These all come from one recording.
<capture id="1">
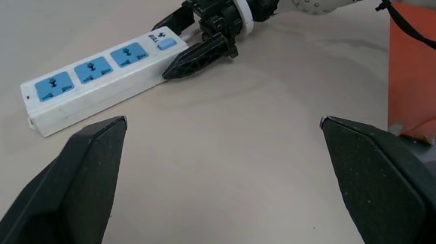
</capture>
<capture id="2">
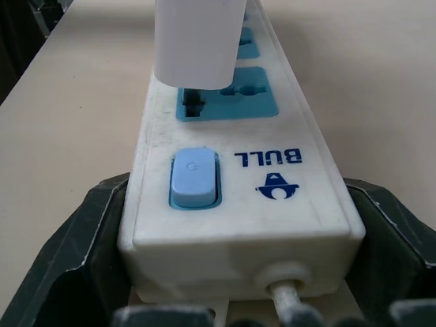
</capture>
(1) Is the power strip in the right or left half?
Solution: right
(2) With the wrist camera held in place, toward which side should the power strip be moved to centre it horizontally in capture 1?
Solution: right
